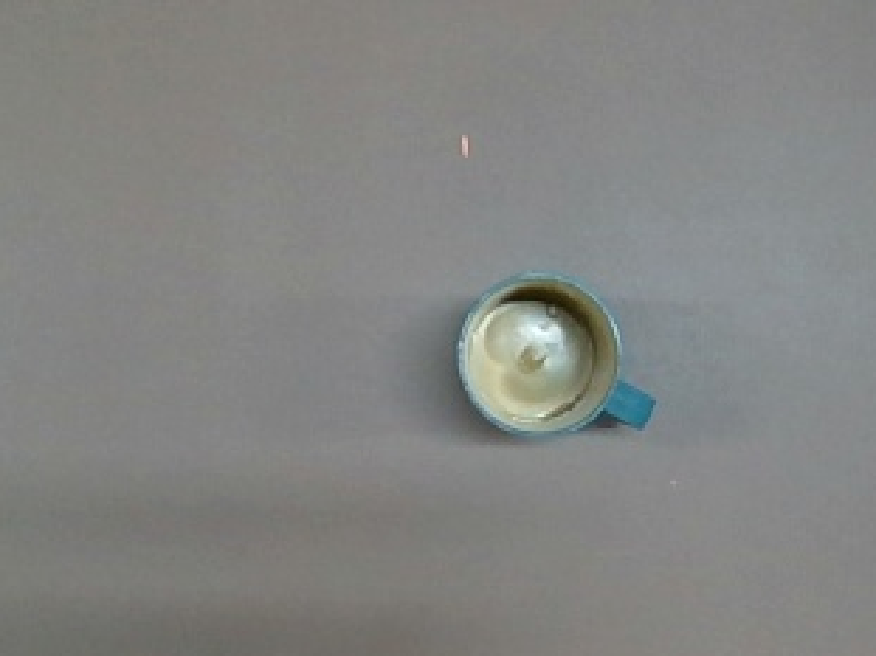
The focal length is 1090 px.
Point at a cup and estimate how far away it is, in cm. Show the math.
Location: (536, 342)
Edge pixels: (457, 362), (620, 347)
Size in pixels = √((620 − 457)² + (362 − 347)²) = 164 px
Real size ≈ 9.1 cm
Distance = focal length × real size ÷ size in pixels = 1090 × 9.1 ÷ 164 = 60.5 cm
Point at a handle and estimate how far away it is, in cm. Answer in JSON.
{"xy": [632, 406], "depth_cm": 62.0}
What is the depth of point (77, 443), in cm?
64.1
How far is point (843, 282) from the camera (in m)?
0.64
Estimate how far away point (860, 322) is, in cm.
63.8
